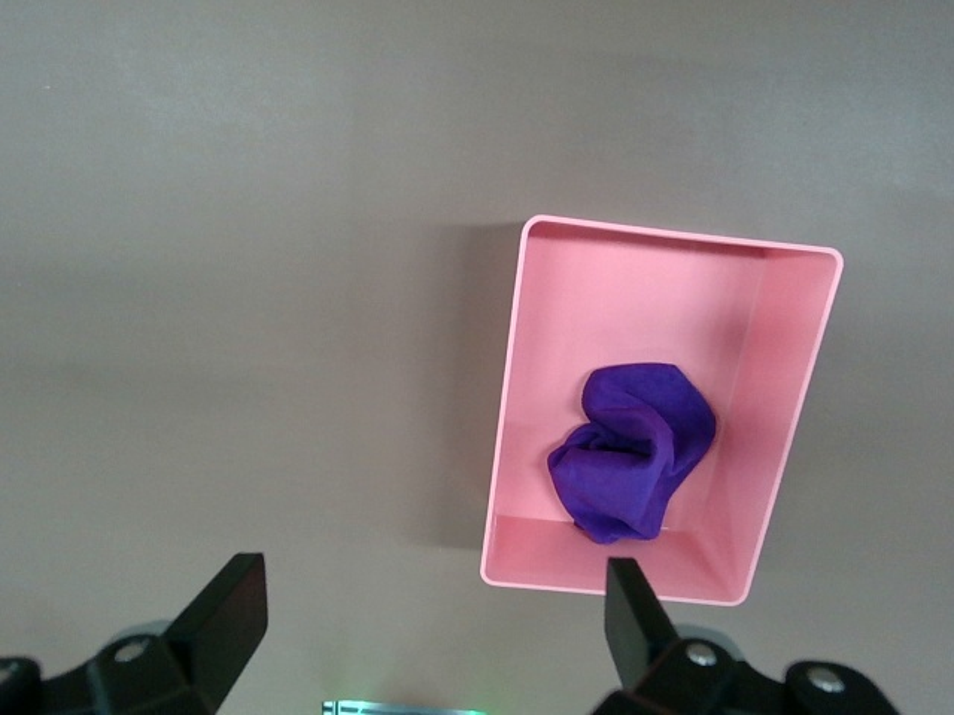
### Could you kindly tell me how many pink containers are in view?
One pink container

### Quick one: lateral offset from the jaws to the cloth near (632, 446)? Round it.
Right 0.16 m.

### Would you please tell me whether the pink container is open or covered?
The pink container is open, with no lid on it.

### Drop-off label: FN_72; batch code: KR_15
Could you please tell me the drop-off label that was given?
FN_72

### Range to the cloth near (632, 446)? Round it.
0.55 m.

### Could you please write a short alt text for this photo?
A robot gripper's view of a container with a crumpled purple cloth inside, resting on a plain grey surface.

